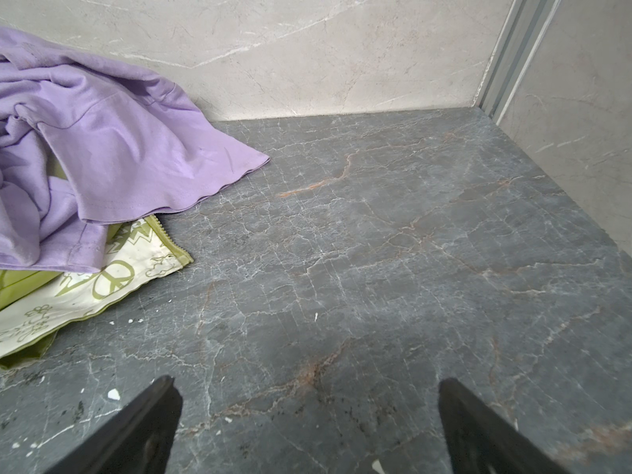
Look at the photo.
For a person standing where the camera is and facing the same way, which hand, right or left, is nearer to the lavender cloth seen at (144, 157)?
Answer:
left
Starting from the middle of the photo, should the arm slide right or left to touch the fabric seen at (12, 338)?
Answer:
left
